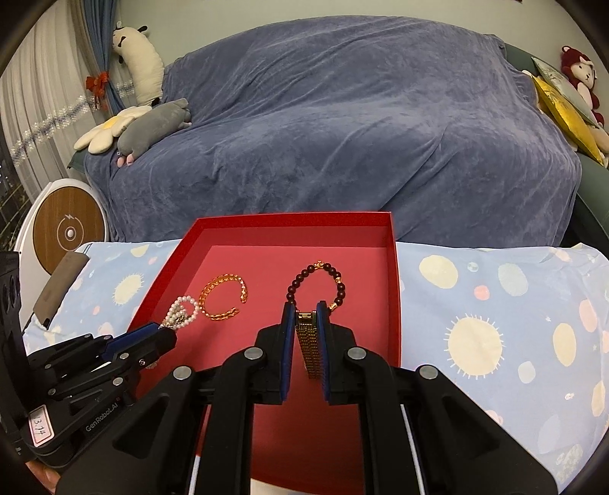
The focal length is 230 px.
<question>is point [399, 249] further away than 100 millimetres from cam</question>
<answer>Yep</answer>
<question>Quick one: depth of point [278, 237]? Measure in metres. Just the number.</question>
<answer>0.280</answer>
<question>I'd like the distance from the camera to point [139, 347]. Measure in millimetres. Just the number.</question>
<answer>116</answer>
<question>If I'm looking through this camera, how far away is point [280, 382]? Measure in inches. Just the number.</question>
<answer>2.7</answer>
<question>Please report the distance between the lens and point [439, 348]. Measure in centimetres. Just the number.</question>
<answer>17.1</answer>
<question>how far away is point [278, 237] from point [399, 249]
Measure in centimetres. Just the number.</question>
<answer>14.6</answer>
